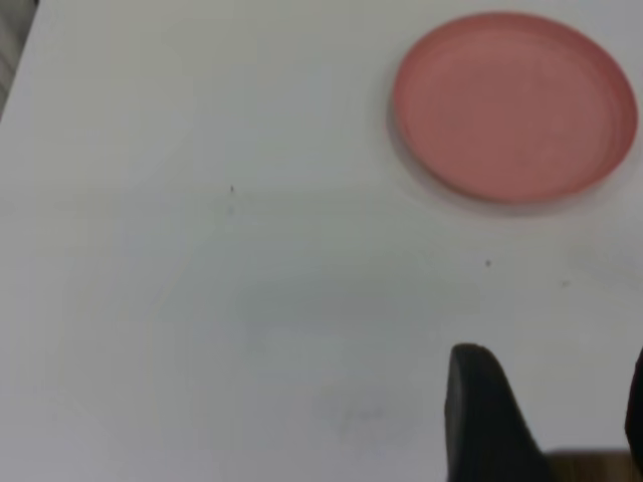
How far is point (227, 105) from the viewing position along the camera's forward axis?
1.782 ft

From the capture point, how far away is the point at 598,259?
46.8 centimetres

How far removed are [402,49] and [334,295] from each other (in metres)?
0.251

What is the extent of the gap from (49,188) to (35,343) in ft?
0.438

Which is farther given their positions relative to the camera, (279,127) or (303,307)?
(279,127)

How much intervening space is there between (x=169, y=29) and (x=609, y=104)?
1.316 ft

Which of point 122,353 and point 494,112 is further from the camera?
point 494,112

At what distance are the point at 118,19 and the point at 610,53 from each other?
45.8 cm

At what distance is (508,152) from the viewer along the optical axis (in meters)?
0.512

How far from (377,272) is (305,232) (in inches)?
2.58

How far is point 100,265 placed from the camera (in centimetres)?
47.6

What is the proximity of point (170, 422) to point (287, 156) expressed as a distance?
0.759ft

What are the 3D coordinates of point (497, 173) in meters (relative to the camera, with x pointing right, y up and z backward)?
(0.138, 0.061, -0.503)

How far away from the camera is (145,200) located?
1.646 ft

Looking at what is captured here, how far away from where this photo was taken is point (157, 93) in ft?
1.806

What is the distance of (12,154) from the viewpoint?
52.3 centimetres

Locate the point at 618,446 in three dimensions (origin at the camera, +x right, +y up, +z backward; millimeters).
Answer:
(190, -130, -407)

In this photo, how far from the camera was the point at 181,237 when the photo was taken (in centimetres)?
48.6

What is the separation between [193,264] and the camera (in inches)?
18.68

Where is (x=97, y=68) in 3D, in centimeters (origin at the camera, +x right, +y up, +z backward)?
(-20.9, 16.4, -56.4)

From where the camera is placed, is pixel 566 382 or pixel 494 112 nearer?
pixel 566 382
